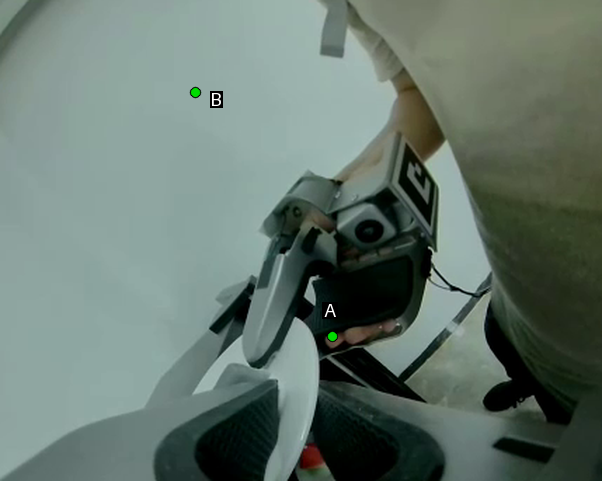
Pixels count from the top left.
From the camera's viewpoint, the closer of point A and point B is point A.
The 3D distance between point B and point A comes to 77.8 cm.
